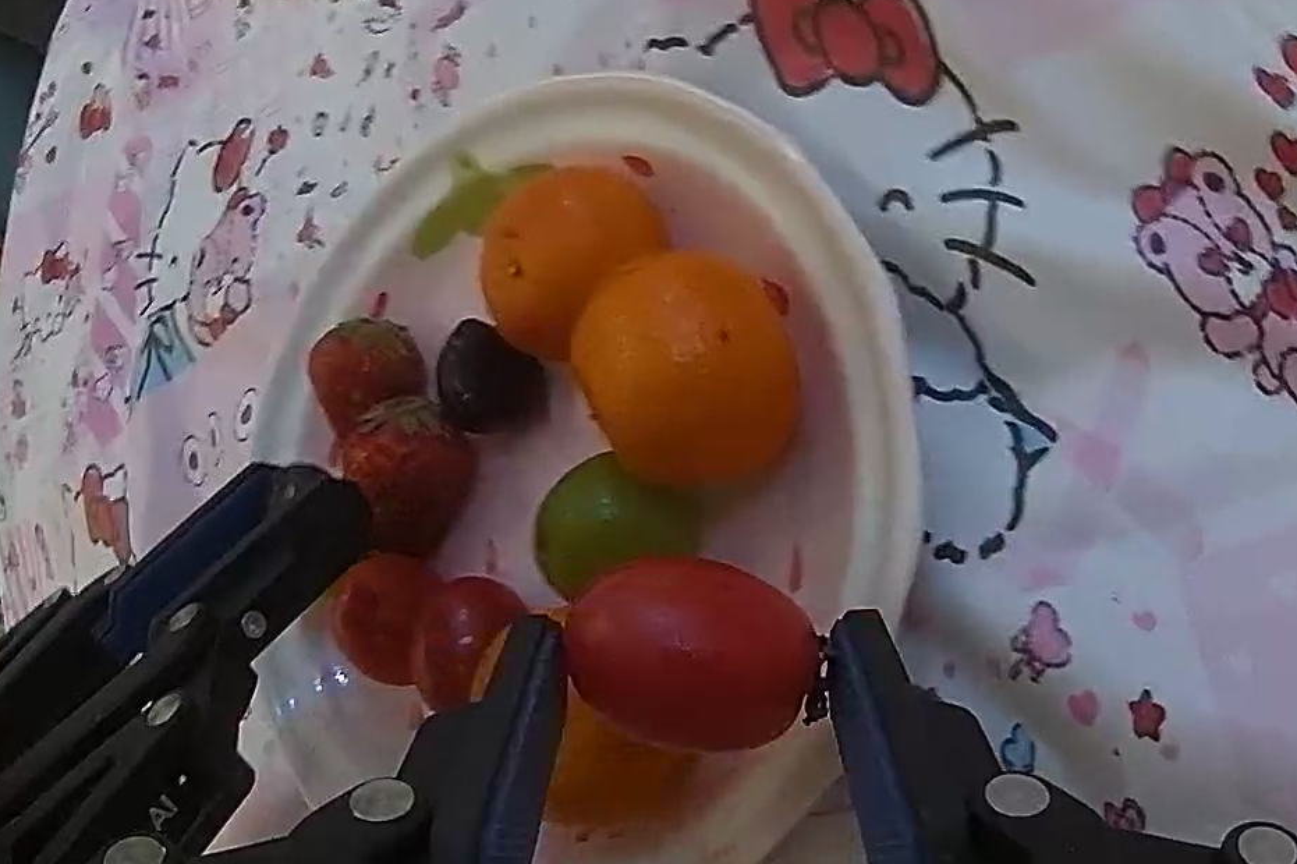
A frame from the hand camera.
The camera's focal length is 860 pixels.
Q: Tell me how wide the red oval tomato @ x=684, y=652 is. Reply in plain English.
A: 35 millimeters, roughly.
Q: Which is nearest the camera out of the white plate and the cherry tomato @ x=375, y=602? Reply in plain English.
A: The white plate is closer.
